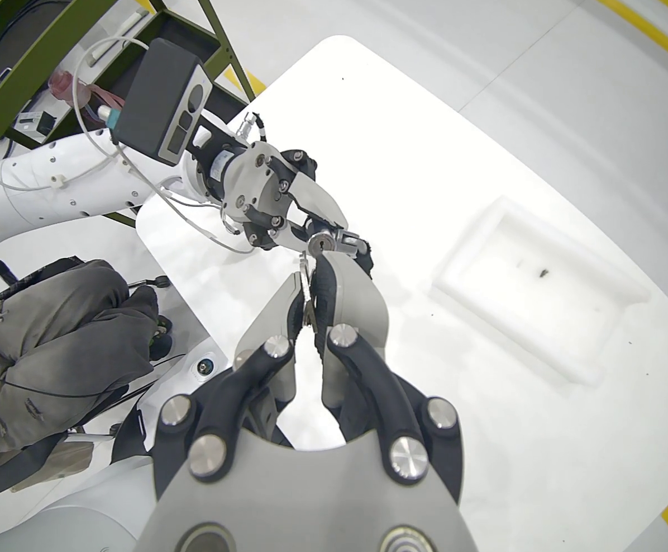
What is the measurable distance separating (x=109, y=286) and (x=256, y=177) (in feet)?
2.25

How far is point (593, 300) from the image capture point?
40.1cm

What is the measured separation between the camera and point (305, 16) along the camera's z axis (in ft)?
4.17

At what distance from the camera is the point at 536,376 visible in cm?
40.7

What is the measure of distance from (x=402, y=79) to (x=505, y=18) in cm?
127.1

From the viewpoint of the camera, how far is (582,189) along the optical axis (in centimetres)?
103.1

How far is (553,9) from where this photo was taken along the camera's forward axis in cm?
115.9

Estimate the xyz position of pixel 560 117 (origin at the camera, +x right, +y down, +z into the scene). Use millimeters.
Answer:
(948, -659, 1078)

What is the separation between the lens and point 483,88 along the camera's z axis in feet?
3.70

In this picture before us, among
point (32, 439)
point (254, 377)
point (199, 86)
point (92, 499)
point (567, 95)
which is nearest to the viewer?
point (254, 377)

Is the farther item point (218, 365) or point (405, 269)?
point (218, 365)

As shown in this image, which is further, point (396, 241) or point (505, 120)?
point (505, 120)

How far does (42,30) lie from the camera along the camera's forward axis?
0.51m

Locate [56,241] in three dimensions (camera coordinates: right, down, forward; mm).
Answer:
(-1496, -185, 1270)

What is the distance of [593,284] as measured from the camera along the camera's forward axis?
1.316ft

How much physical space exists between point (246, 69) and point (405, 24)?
0.80 m

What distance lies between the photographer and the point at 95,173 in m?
0.25

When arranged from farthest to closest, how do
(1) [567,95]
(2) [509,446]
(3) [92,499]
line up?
(1) [567,95] > (2) [509,446] > (3) [92,499]

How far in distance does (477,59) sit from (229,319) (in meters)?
1.51

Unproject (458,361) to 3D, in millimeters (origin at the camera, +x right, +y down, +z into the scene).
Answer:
(191, 133, 422)

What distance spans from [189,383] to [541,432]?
808 millimetres

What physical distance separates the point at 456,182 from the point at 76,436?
1150 mm

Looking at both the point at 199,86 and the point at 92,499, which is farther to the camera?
the point at 92,499
